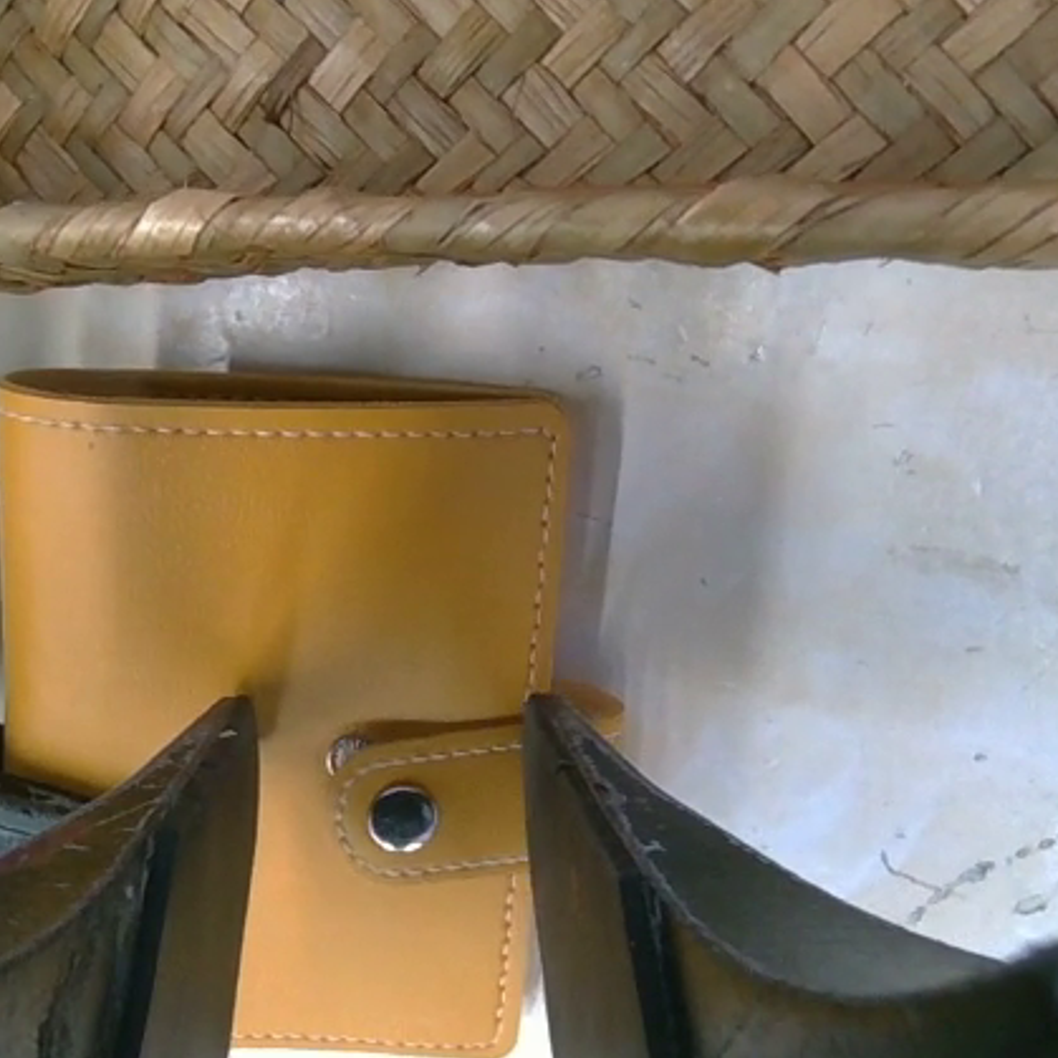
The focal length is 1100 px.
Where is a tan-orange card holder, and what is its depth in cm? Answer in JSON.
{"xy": [281, 534], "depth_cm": 13.9}
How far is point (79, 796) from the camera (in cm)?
15.3
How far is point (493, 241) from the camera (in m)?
0.082
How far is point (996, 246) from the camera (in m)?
0.071
